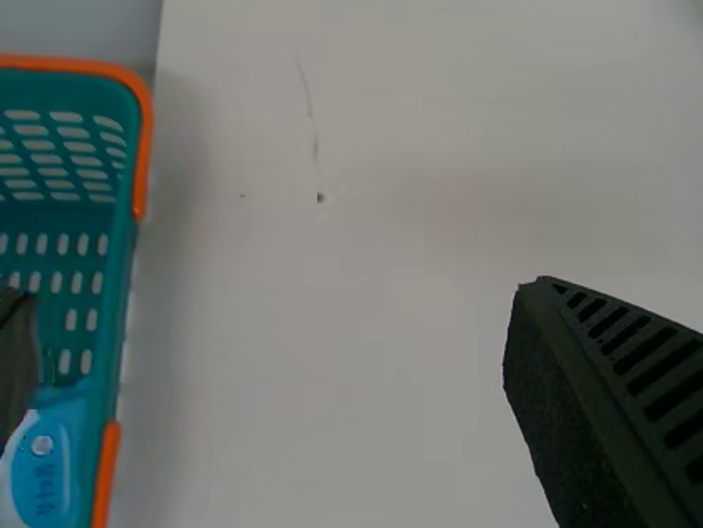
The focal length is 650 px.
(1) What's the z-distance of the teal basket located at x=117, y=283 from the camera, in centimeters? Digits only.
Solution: 36.6
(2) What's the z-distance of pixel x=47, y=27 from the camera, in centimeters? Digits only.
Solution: 59.9
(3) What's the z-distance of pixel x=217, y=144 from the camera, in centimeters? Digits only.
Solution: 47.8
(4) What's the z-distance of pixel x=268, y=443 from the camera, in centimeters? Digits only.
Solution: 40.3
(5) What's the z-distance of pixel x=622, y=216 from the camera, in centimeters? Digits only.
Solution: 48.2
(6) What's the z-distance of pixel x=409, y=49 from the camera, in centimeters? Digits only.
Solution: 52.4
